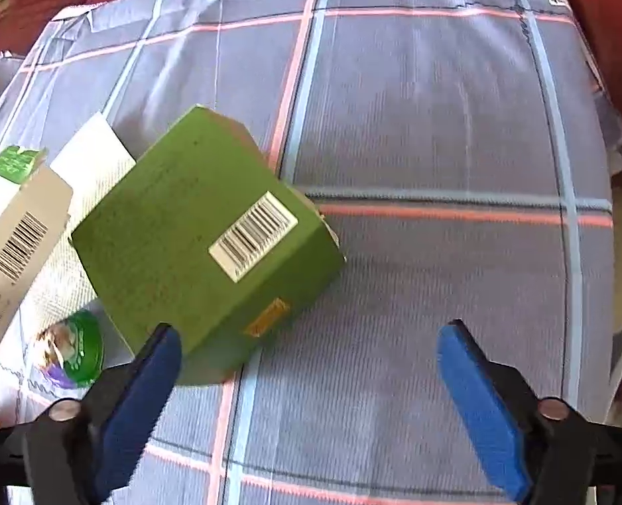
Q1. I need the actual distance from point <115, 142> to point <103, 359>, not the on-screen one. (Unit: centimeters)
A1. Looks like 15.3 centimeters.

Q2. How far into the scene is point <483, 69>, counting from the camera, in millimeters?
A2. About 228 millimeters.

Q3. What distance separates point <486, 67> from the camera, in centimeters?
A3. Somewhere near 22.8 centimeters.

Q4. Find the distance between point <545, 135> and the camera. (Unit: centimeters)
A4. Depth: 20.4 centimeters.

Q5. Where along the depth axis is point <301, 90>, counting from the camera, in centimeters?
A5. Approximately 25.4 centimeters.

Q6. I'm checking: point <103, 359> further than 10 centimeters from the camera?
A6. Yes.

